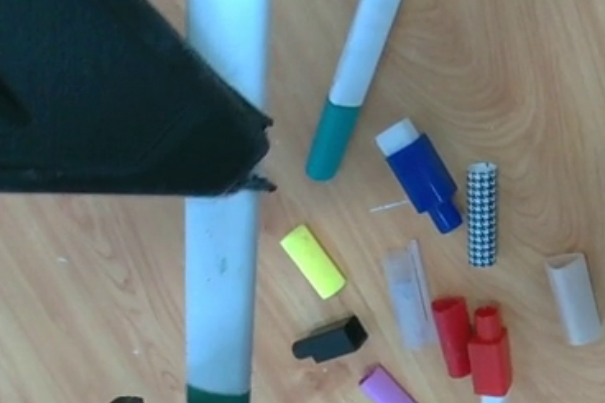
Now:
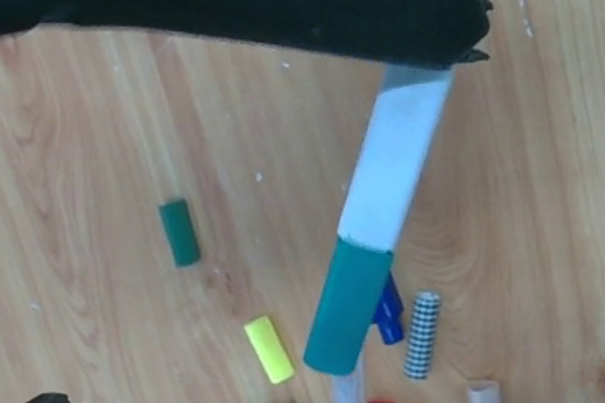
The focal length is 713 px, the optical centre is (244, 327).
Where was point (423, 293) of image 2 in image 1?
[475, 165]
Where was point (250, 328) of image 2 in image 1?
[288, 241]
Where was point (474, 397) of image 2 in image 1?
[555, 276]
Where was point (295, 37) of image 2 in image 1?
moved
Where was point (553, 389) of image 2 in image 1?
out of view
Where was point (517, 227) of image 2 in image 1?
[580, 61]
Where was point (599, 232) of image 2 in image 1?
out of view
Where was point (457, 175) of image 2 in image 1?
[496, 11]
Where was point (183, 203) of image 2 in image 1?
hidden
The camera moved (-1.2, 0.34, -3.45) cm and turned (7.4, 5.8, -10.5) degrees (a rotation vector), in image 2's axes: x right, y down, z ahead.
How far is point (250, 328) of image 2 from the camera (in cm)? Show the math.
Same point in image 1: (288, 241)
Lens distortion: small
Without the rotation = (288, 241) rotated by (-7.4, -5.8, 10.5) degrees = (222, 336)
Parallax in x = 222 − 250 = -28 px
Pixels from centre = 222 − 244 = -22 px
Depth = (focal length × move right − pixels from centre × move ahead) / parallax = (713 × (-1.2) − (-22) × (-3.45)) / (-28) = (-855.6 − 75.9) / (-28) = -931.5 / (-28) = 33.3 cm
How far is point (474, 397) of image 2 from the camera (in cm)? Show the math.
Same point in image 1: (555, 276)
Lens distortion: small
Without the rotation = (555, 276) rotated by (-7.4, -5.8, 10.5) degrees = (469, 417)
Parallax in y = 417 − 397 = 20 px
Pixels from centre = 417 − 327 = 90 px
Depth = (focal length × move down − pixels from centre × move ahead) / parallax = (713 × 0.34 − 90 × (-3.45)) / 20 = (242.42 − (-310.5)) / 20 = 552.92 / 20 = 27.6 cm
